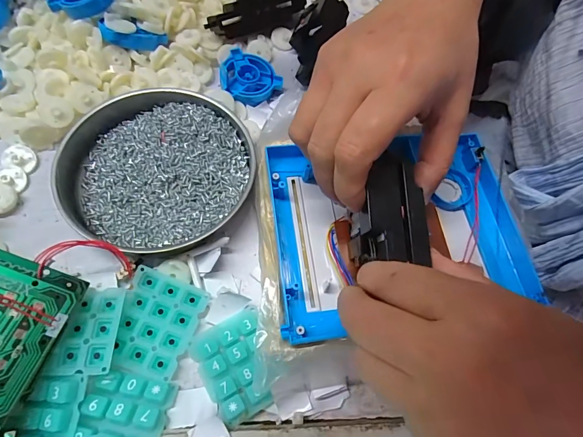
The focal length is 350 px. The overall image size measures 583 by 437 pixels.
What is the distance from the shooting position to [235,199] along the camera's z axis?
26.6cm

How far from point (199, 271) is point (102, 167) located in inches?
4.46

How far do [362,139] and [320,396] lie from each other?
15.9cm

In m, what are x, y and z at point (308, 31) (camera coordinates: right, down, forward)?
(0.016, -0.172, 0.323)

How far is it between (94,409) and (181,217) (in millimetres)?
125

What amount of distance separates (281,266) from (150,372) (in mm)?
102

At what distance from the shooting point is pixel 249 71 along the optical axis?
0.312 meters

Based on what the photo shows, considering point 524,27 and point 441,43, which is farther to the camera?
point 524,27

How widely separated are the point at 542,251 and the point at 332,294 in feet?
0.472

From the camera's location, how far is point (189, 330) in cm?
22.6

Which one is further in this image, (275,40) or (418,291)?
(275,40)

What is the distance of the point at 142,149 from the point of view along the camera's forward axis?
0.275 metres

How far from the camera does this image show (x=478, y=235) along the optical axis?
0.239 m

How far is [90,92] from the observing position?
279mm

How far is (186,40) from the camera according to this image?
316 millimetres

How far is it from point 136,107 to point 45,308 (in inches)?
6.61

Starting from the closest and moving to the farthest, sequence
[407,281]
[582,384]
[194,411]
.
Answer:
[582,384]
[407,281]
[194,411]

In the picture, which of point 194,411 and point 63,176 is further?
point 63,176

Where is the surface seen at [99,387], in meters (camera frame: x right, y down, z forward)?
(-0.111, 0.098, 0.204)

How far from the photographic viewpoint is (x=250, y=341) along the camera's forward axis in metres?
0.228

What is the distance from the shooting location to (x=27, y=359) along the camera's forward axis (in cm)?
18.0

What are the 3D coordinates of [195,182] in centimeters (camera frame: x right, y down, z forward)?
(-7.4, -2.7, 27.0)

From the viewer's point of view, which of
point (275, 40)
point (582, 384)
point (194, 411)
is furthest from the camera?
point (275, 40)
